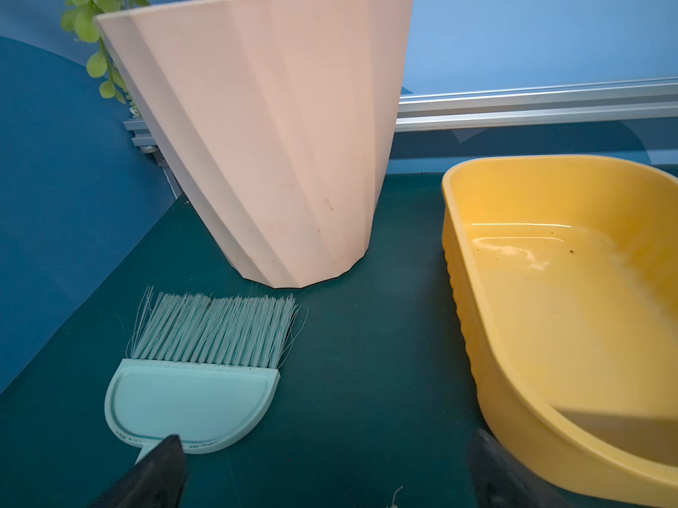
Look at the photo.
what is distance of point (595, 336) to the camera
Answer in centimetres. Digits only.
19.8
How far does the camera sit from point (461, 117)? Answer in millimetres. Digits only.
331
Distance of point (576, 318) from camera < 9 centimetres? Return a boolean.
false
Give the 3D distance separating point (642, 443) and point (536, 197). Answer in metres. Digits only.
0.185
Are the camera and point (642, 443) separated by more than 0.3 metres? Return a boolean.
false
